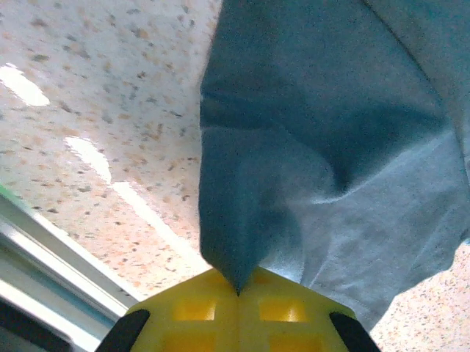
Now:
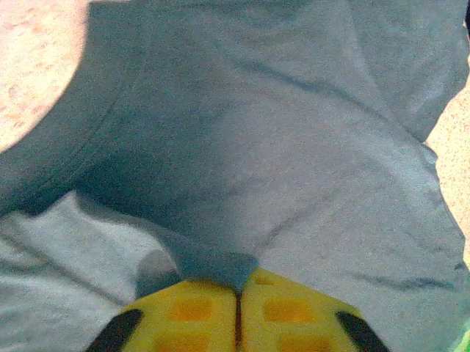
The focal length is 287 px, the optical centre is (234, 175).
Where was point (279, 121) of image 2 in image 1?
out of view
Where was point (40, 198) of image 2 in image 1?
out of view
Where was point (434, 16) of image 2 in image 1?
out of view
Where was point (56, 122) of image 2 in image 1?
out of view
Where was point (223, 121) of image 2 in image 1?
out of view
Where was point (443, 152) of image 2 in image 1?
out of view
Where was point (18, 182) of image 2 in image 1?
out of view
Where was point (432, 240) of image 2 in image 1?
out of view
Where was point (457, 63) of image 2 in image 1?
out of view
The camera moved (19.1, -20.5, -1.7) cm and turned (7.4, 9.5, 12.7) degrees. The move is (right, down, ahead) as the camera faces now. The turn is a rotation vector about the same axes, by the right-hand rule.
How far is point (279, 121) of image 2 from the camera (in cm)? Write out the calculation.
Match in image 1: out of view, so can't triangulate
Depth by eye ≈ 22.3 cm
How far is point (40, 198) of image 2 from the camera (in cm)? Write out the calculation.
Match in image 1: out of view, so can't triangulate
Depth by eye ≈ 15.9 cm
